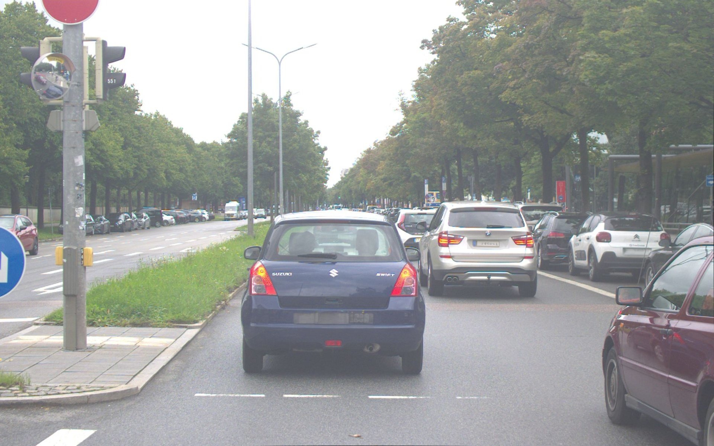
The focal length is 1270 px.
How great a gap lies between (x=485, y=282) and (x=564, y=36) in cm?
1663

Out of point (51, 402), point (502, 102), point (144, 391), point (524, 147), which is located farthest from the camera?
point (524, 147)

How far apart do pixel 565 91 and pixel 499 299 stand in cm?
1454

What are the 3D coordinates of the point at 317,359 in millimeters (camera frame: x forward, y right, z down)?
(11081, -324, 1222)

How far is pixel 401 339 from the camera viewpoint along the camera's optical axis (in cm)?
1081

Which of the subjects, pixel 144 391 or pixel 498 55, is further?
pixel 498 55

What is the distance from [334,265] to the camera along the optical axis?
10959 millimetres

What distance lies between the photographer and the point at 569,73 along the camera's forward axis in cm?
3341

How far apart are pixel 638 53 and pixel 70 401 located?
19.9 meters

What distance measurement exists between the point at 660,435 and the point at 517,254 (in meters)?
12.5

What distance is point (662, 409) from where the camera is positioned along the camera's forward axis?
315 inches

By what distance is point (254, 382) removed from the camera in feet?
36.4

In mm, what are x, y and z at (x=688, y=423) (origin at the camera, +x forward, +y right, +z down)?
(7284, 1906, 1164)

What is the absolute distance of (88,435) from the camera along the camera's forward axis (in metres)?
8.57

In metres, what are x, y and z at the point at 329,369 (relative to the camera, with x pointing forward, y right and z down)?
(10.81, -0.22, 1.27)

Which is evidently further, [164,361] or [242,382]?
[164,361]

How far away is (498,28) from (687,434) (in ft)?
132

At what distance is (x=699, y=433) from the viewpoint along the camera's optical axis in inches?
282

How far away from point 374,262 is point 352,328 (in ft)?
1.95

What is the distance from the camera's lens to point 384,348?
10795mm

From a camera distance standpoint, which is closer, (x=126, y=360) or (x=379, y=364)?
(x=379, y=364)

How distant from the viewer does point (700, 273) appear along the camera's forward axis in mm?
7716

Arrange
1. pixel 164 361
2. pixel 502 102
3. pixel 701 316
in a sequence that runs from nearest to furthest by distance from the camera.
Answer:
pixel 701 316 < pixel 164 361 < pixel 502 102
